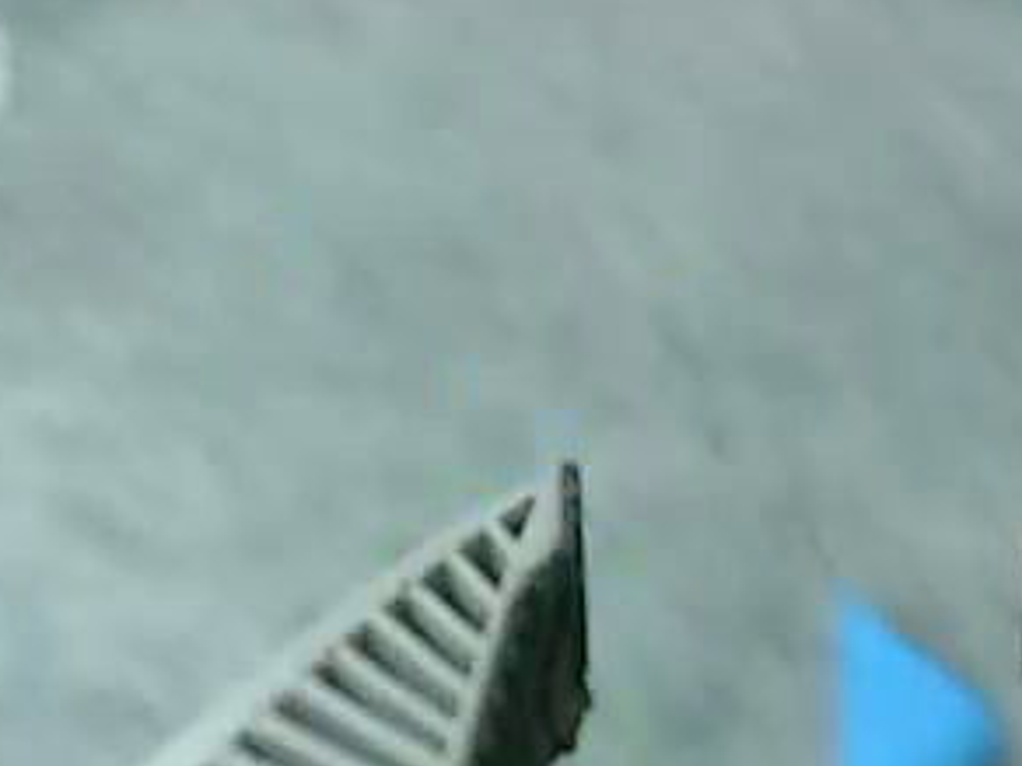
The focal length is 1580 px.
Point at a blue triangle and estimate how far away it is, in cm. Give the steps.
Pixel: (918, 732)
Opposite edges: (838, 729), (995, 729)
Size in the image = 995 - 838 = 157 px
Real size: about 2.3 cm
Depth = focal length * real size / size in the image = 1580 * 2.3 / 157 = 23.1 cm
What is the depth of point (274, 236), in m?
0.36
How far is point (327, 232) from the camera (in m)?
0.35
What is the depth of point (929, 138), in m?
0.36
